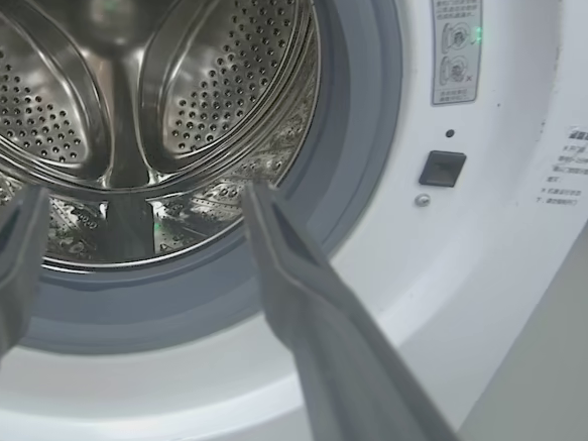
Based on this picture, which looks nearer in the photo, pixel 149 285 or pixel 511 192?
pixel 511 192

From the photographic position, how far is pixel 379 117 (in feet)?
0.986

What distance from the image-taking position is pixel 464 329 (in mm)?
390

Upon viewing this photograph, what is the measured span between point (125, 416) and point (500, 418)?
2.130 feet

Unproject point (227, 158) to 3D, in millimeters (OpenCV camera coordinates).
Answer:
(-94, -87, 709)

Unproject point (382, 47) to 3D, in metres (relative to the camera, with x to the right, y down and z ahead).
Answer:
(0.046, -0.092, 0.279)

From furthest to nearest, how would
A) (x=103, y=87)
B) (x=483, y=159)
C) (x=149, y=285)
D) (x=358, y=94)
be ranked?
1. (x=103, y=87)
2. (x=149, y=285)
3. (x=483, y=159)
4. (x=358, y=94)

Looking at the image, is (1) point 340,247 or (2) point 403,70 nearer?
(2) point 403,70

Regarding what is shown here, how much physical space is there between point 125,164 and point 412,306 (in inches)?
18.39

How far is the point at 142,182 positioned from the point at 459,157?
0.495 metres

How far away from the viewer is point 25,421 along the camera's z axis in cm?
36.1

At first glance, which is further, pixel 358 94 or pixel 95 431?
pixel 95 431

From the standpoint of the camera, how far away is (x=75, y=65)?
58.8 cm

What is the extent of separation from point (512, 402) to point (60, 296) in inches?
30.23

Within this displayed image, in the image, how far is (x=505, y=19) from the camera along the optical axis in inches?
11.30

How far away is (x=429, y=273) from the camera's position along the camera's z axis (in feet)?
1.217

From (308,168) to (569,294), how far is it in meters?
1.026

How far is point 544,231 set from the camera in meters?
0.356

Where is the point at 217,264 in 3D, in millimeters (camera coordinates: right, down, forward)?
(-59, 35, 385)

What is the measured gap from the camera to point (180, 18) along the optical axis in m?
0.604

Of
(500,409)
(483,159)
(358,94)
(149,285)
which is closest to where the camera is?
(358,94)

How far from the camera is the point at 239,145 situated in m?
0.707

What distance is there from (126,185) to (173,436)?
1.351 ft
